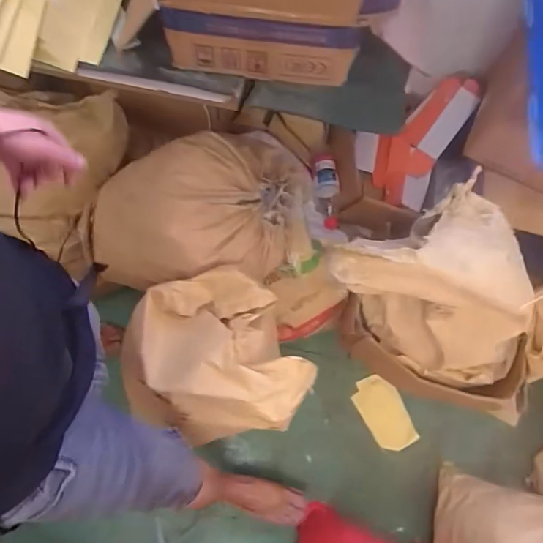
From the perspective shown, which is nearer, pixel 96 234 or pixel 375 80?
pixel 375 80

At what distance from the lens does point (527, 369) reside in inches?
44.17

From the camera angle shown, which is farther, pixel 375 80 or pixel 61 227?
pixel 61 227

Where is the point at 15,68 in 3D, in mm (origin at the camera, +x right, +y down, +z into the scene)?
(-384, -304, 695)

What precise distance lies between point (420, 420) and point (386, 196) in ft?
2.183

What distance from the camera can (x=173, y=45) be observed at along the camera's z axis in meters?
0.704

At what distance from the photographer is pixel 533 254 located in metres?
1.142

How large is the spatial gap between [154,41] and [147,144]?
1.565ft

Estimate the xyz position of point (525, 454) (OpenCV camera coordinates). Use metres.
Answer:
(0.726, 0.524, 1.325)

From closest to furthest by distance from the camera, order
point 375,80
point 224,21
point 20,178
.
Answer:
1. point 20,178
2. point 224,21
3. point 375,80

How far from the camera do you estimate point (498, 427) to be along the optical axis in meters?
1.385

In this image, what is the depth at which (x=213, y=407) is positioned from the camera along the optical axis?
0.913m

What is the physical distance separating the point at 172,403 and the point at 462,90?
3.294 feet

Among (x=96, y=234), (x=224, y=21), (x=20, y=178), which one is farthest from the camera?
(x=96, y=234)

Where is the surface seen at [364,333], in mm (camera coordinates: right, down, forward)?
(224, 150, 1124)

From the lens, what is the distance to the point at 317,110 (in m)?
0.782

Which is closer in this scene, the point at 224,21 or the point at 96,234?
the point at 224,21

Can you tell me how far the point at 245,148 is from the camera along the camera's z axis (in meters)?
1.010

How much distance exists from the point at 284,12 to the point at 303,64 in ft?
0.318

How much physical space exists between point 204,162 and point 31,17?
1.233 feet

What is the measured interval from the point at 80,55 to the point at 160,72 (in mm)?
134

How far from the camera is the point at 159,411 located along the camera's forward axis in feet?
3.275

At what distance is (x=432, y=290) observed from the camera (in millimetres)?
821
